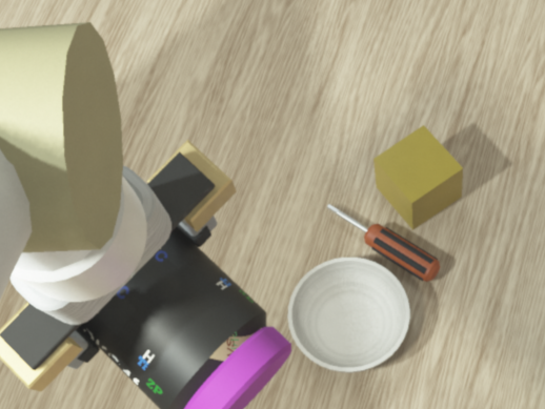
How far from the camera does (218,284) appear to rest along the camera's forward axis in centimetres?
50.4

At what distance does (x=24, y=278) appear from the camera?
0.354 meters

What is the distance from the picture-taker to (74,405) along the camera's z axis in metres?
0.896

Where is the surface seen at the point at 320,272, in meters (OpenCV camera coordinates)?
(0.037, 0.053, 0.898)

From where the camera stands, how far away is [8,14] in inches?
42.38

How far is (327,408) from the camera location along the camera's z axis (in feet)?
2.858

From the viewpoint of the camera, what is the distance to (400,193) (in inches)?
35.31

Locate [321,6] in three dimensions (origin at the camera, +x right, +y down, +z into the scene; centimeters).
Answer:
(4.4, -17.9, 103.6)

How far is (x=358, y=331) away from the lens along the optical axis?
0.891m

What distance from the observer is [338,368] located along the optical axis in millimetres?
856

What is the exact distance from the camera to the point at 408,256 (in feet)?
2.942

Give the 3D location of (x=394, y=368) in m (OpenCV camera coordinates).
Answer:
(0.092, 0.124, 0.879)
